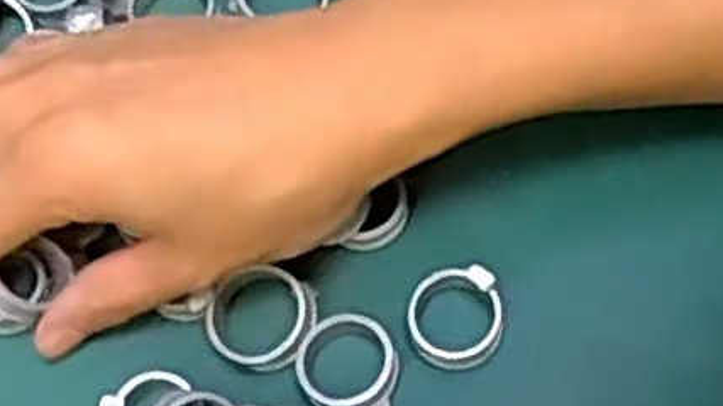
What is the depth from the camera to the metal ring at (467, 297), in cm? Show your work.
Opposite edges: (455, 267), (455, 372)
Physical size across the view ~ 2.8 cm
Apparent size = 372 - 267 = 105 px
Focal length ~ 1220 px
Distance from the camera = focal length * physical size / apparent size = 1220 * 2.8 / 105 = 32.5 cm
